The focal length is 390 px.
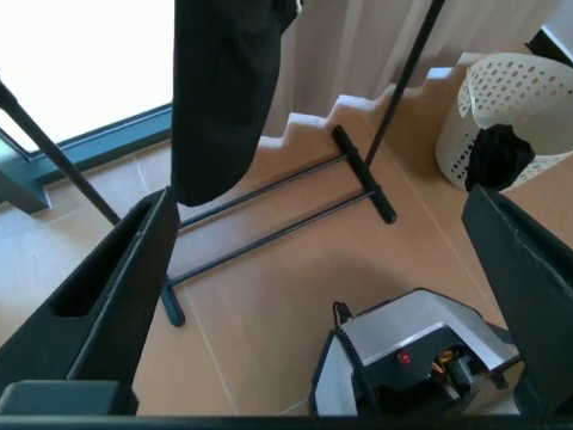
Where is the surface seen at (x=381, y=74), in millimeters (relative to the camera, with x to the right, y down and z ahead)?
(320, -472, 1297)

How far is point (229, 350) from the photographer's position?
1.11 m

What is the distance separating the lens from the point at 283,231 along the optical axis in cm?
125.1

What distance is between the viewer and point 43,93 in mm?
1099

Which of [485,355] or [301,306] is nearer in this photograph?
[485,355]

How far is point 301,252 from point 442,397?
56.0 cm

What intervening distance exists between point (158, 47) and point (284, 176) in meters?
0.55

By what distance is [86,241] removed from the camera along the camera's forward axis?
1207 mm

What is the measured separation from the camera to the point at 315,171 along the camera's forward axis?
134.7 centimetres

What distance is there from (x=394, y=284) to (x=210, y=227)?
60.9cm

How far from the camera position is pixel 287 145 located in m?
1.38

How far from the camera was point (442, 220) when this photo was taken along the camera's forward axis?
130.5 cm

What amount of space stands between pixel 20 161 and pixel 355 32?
106.7cm

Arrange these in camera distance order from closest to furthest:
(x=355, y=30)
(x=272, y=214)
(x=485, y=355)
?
1. (x=485, y=355)
2. (x=355, y=30)
3. (x=272, y=214)

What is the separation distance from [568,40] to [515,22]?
0.747 feet

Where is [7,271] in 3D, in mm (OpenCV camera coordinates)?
(-817, 167, 1150)

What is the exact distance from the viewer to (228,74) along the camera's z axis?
1.473ft

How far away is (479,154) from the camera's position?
104.9cm

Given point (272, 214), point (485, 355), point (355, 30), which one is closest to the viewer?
point (485, 355)

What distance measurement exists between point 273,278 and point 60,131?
2.702ft

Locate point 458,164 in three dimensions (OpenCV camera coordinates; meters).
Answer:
(0.551, -0.162, 1.226)
